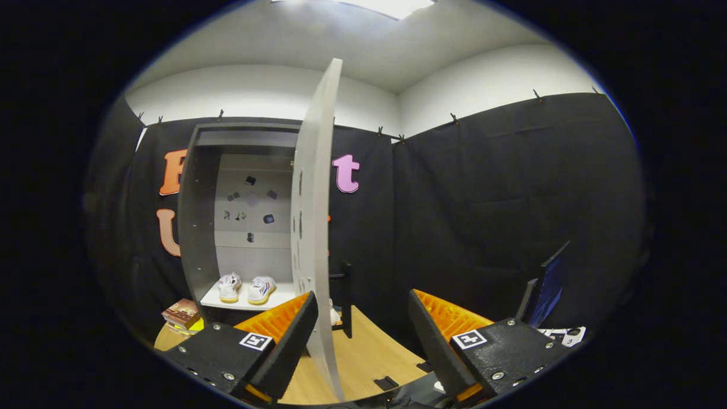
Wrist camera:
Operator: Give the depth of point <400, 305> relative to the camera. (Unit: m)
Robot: Somewhere near 1.135 m.
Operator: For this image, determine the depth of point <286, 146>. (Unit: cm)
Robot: The camera is 54.2 cm from point <286, 146>.
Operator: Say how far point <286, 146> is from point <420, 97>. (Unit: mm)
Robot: It's about 1661 mm.
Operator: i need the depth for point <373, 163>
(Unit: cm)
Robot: About 123.1 cm.
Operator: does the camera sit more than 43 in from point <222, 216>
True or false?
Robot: false
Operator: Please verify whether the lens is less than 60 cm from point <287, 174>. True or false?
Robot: false
